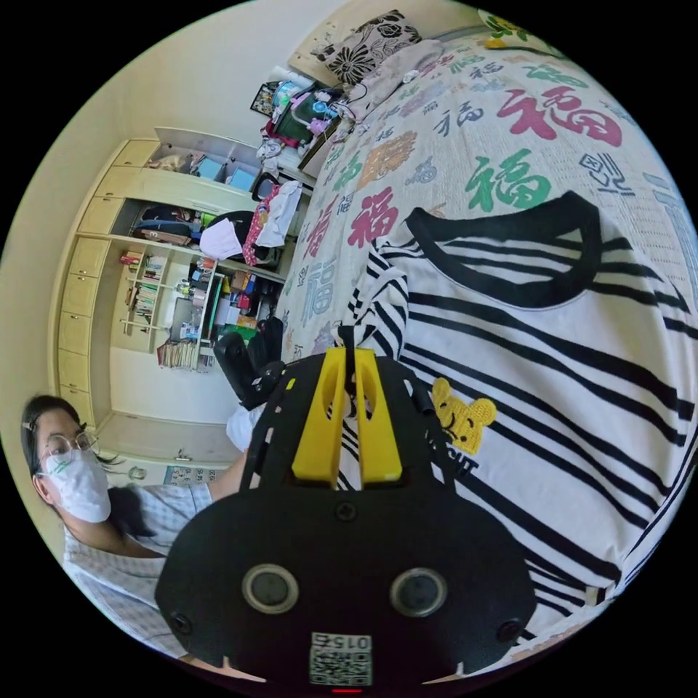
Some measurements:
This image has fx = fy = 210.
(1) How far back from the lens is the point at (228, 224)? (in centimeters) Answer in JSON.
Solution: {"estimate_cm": 122.4}
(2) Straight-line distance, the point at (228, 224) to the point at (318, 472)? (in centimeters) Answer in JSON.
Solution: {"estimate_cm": 182.0}
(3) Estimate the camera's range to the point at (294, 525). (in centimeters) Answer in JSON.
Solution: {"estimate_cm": 4.1}
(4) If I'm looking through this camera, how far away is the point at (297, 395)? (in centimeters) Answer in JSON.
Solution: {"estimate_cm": 8.6}
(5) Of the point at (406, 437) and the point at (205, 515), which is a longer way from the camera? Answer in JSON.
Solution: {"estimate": "point at (406, 437)"}
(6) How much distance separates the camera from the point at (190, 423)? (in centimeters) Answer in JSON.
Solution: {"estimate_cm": 222.8}
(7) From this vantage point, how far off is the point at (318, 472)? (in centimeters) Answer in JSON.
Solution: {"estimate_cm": 6.0}
